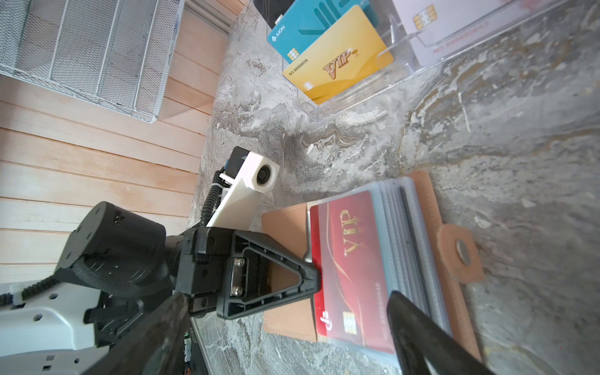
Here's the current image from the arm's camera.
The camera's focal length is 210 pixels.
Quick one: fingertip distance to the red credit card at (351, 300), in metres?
0.059
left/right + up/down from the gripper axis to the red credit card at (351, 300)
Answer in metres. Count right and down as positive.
0.042, 0.033
